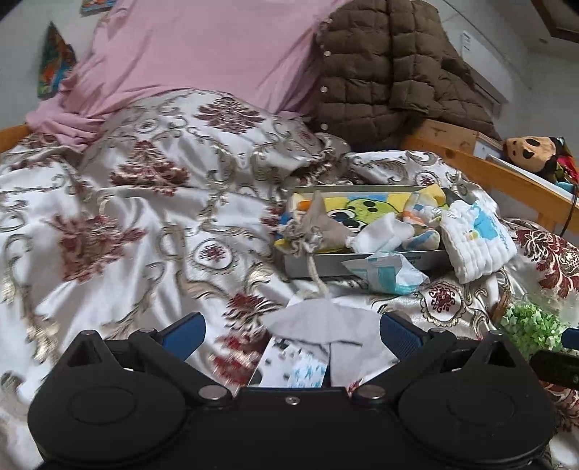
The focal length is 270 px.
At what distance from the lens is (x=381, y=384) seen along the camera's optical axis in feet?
0.206

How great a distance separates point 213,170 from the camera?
509 millimetres

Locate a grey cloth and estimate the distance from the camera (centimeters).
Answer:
(326, 322), 23.4 centimeters

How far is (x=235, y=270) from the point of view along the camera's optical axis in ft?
1.101

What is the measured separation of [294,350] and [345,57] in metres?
0.897

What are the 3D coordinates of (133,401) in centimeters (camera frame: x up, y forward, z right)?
(-3.6, 4.8, -3.8)

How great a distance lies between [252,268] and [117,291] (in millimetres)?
173

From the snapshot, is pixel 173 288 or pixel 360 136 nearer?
pixel 173 288

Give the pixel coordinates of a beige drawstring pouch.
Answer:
[322, 224]

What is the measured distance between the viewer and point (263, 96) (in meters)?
0.910

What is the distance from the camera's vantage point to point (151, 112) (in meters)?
0.540

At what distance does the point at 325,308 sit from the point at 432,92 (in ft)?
2.402

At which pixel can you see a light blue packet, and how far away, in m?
[391, 275], 0.270 m

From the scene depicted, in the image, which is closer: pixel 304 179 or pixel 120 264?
pixel 120 264

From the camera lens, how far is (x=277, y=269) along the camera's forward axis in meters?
0.365

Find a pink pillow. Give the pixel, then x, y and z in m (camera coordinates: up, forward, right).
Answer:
[203,54], at (0.686, 0.741, -0.319)

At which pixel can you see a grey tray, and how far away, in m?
[332,267], 0.338 m

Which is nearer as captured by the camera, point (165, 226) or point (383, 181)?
point (165, 226)

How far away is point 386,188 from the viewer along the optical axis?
1.822 feet

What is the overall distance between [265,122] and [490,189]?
0.577 m

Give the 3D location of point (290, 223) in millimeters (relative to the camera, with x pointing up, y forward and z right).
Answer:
(32, 348, -4)

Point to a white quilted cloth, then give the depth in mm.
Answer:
[474, 240], 300 mm

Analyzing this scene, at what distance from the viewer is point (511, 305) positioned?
0.896ft
